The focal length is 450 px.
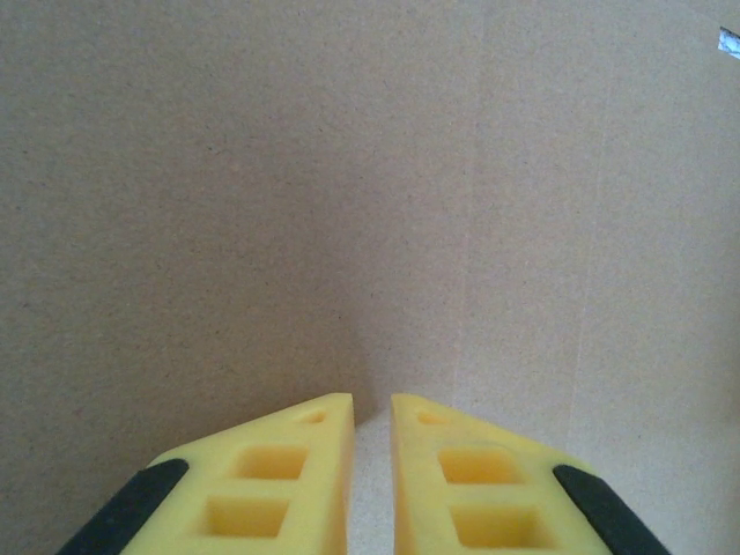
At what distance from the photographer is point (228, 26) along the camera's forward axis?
7.5cm

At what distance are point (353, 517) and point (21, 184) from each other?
90mm

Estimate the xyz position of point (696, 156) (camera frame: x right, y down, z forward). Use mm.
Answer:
(112, -41, 152)

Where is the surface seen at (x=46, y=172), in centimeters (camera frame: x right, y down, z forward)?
(-4.7, -1.5, 6.6)

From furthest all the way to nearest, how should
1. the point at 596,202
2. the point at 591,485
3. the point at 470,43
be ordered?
the point at 596,202, the point at 470,43, the point at 591,485

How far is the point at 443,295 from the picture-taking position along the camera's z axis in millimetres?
106

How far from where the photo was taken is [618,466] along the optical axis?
155 millimetres

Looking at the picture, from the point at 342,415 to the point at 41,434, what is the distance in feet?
0.156

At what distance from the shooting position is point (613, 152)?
13.0 cm

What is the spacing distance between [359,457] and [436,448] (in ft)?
0.118

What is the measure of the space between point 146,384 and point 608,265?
0.127 m

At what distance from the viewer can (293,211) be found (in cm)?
8.5

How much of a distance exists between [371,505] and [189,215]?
0.248 ft

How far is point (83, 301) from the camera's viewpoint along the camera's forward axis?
0.230 ft

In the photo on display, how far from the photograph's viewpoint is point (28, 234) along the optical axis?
6.6 cm

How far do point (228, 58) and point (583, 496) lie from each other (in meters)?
0.085

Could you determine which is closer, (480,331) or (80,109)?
(80,109)

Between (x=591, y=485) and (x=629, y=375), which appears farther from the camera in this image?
(x=629, y=375)

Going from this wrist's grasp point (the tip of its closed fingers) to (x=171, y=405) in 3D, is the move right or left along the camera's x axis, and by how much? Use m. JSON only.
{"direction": "left", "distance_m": 0.035}

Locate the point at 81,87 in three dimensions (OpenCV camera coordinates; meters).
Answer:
(-0.042, -0.028, 0.066)

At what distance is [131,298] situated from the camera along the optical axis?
73 mm

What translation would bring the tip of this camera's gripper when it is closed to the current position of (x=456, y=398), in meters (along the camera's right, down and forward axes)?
(0.021, 0.001, 0.017)

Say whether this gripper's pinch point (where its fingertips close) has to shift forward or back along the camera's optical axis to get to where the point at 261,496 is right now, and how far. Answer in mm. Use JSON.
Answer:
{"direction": "back", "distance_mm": 37}

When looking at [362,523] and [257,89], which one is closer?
[257,89]

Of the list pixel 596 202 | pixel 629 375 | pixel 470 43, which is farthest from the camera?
pixel 629 375

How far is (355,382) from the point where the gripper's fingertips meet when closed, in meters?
0.008

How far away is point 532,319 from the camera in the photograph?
12.2cm
